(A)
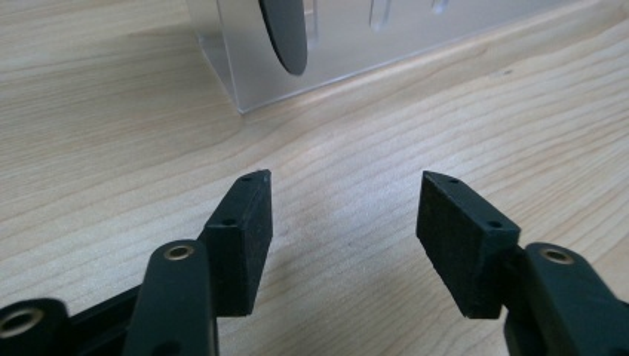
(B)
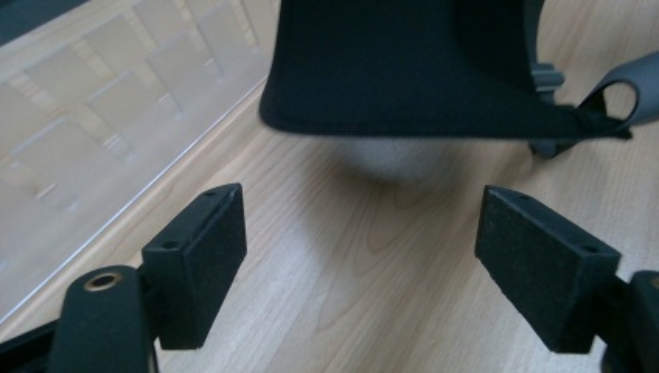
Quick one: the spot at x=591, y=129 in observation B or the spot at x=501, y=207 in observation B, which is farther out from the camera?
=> spot at x=591, y=129 in observation B
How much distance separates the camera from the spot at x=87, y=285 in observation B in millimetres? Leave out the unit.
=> 61
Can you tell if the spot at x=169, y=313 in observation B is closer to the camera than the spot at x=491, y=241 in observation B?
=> Yes
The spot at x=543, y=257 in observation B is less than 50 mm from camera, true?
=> No
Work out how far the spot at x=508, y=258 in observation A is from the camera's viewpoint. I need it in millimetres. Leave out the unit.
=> 75
